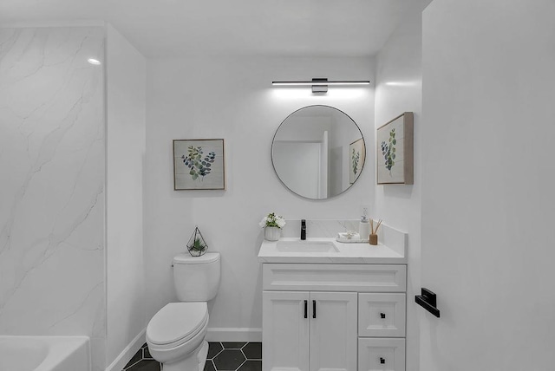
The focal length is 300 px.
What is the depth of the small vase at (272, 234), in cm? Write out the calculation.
Opposite edges: (263, 234), (281, 234)
Actual size ≈ 14.1 cm
Apparent size = 281 − 263 = 18 px
Distance from the camera = focal length × actual size ÷ apparent size = 300 × 14.1 ÷ 18 = 235.0 cm
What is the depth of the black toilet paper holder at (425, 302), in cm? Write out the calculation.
Opposite edges: (414, 295), (440, 313)
Actual size ≈ 10.6 cm
Apparent size = √((440 − 414)² + (313 − 295)²) = 32 px
Distance from the camera = focal length × actual size ÷ apparent size = 300 × 10.6 ÷ 32 = 99.4 cm
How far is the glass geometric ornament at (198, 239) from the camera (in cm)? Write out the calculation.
Opposite edges: (194, 229), (205, 252)
Actual size ≈ 22.0 cm
Apparent size = √((205 − 194)² + (252 − 229)²) = 25 px
Distance from the camera = focal length × actual size ÷ apparent size = 300 × 22.0 ÷ 25 = 264.0 cm
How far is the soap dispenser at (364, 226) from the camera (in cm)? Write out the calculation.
Opposite edges: (364, 216), (364, 240)
Actual size ≈ 19.3 cm
Apparent size = 240 − 216 = 24 px
Distance from the camera = focal length × actual size ÷ apparent size = 300 × 19.3 ÷ 24 = 241.2 cm
